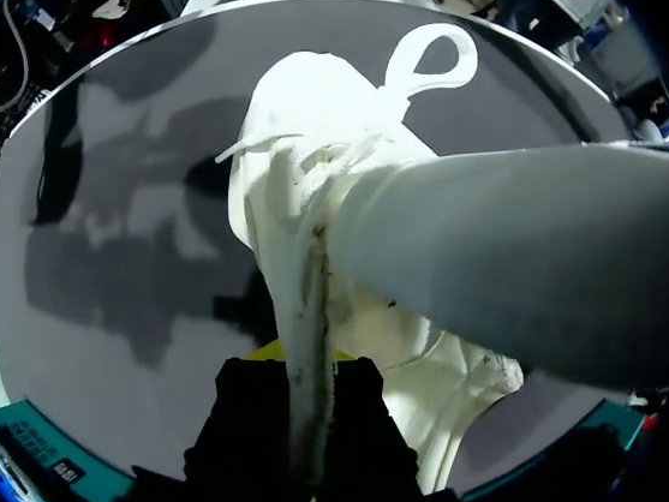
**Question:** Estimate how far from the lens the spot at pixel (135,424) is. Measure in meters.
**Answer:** 0.15 meters.

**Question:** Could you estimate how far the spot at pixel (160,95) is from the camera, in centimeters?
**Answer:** 18 centimeters.

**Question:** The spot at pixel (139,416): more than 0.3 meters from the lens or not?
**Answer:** No.

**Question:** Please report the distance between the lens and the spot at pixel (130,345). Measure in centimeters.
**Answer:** 16 centimeters.

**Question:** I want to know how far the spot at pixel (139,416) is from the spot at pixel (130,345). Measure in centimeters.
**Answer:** 8 centimeters.

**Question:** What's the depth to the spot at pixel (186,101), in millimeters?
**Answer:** 179 millimeters.

